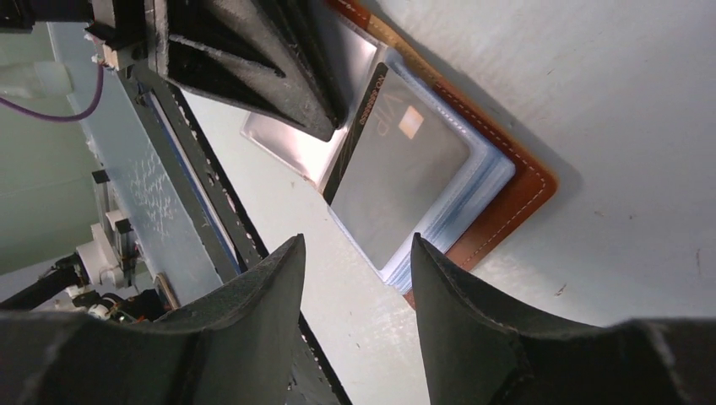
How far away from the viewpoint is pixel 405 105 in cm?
14.1

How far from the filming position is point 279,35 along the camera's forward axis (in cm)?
14.7

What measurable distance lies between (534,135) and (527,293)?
0.205 feet

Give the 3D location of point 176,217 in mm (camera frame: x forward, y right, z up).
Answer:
(467, -239, -19)

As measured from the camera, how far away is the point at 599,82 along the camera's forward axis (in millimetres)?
105

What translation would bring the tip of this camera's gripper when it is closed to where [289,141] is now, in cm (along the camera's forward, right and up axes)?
(5.6, -3.9, 5.2)

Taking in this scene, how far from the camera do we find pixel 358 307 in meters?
0.235

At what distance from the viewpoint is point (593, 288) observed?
0.124 m

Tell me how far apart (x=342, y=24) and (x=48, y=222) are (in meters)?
1.900

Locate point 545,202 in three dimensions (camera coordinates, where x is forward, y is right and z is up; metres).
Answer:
(0.127, 0.064, 0.000)

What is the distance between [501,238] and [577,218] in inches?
1.12

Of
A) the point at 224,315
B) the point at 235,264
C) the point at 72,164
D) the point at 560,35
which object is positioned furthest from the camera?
the point at 72,164

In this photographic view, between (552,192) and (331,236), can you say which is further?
(331,236)

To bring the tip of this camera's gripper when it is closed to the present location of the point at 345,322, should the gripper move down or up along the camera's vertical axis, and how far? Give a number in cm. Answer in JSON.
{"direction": "down", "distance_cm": 6.6}

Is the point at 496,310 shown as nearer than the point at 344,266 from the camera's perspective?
Yes

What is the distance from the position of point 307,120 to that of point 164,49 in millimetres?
67

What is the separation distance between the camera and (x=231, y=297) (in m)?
0.085

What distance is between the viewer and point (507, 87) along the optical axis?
124 millimetres

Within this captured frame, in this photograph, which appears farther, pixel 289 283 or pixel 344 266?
pixel 344 266

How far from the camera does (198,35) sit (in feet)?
0.506

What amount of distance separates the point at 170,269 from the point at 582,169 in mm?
623

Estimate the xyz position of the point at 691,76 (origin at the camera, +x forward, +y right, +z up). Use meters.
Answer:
(0.091, 0.083, 0.032)

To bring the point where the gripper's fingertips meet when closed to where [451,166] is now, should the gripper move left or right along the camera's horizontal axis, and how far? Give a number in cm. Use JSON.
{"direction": "right", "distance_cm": 3.5}

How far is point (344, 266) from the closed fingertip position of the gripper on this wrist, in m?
0.086

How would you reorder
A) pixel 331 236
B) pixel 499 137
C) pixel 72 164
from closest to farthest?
pixel 499 137 → pixel 331 236 → pixel 72 164

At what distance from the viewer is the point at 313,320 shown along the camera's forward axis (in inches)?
11.28

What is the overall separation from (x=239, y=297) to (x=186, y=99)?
0.307 metres
